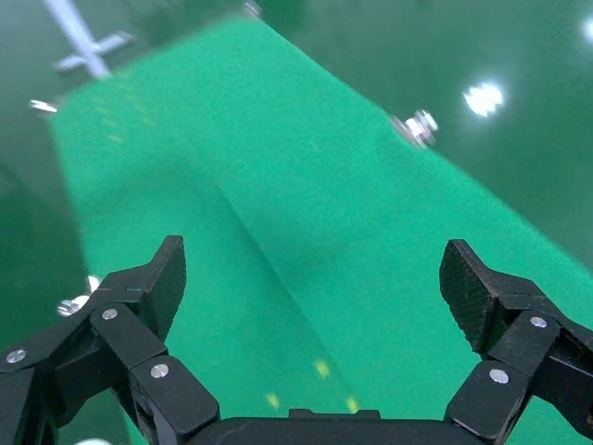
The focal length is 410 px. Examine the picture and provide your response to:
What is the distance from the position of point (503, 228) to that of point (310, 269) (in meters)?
0.282

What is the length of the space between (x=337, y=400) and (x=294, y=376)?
0.212 ft

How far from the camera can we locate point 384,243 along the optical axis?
608 mm

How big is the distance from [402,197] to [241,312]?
1.013 ft

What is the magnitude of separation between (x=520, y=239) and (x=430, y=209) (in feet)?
0.421

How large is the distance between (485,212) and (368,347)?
0.264 metres

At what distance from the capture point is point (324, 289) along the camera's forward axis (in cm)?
58.8

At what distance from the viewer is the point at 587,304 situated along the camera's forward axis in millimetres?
497

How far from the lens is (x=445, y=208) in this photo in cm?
61.5

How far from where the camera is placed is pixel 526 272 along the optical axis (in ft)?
1.752

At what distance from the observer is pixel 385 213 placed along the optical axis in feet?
2.084

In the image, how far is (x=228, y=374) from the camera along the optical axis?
55.6cm

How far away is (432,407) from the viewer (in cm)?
47.1

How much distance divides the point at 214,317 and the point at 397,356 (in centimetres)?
27.0

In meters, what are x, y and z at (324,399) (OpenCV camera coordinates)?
(0.035, 0.221, 0.504)

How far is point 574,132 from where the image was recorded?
2.131 ft

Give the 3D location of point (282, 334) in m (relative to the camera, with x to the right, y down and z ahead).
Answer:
(-0.020, 0.157, 0.566)

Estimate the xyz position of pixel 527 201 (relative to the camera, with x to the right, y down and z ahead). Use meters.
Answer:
(0.344, -0.031, 0.604)
